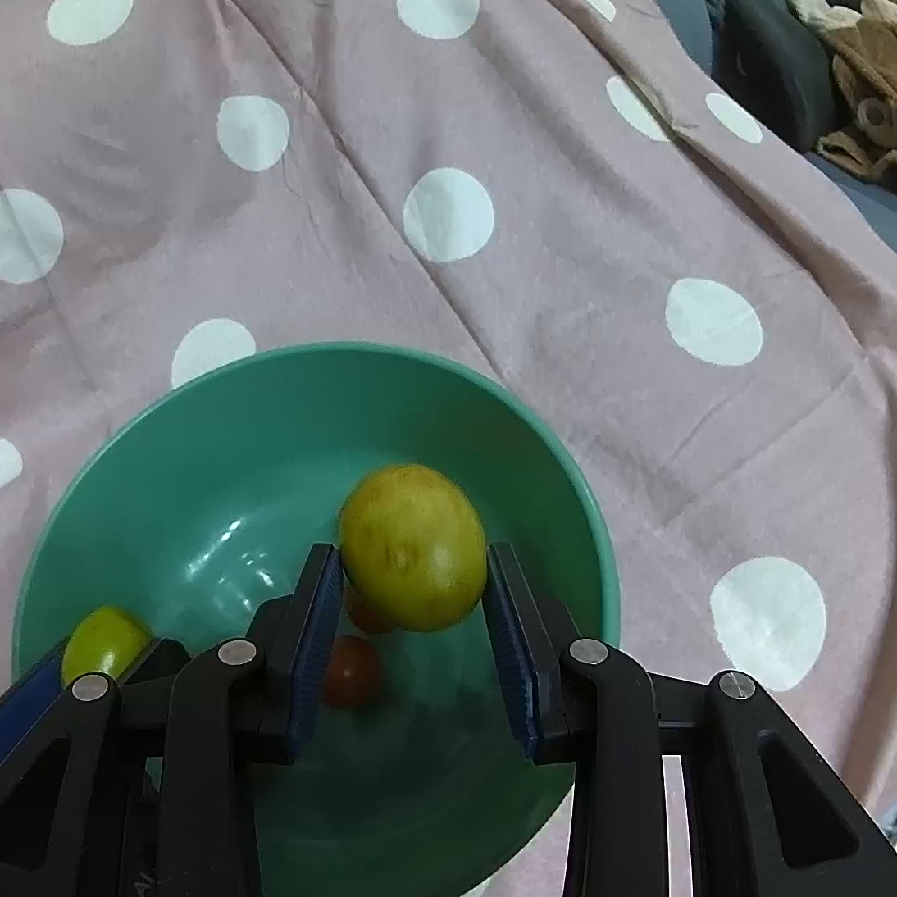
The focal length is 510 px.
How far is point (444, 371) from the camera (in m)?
0.18
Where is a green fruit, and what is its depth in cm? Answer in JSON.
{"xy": [109, 636], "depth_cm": 11.9}
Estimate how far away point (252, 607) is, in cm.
21.1
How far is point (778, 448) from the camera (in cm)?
22.3
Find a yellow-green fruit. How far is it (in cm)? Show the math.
Location: (409, 532)
Edge pixels: (406, 465), (420, 630)
Size in pixels = √((420 − 406)² + (630 − 465)²) = 166 px
Physical size ≈ 3.8 cm
Depth = focal length × physical size / size in pixels = 510 × 3.8 / 166 = 11.7 cm
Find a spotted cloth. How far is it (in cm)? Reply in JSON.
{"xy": [336, 111], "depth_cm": 32.6}
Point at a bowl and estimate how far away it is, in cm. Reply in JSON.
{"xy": [195, 517], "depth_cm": 22.1}
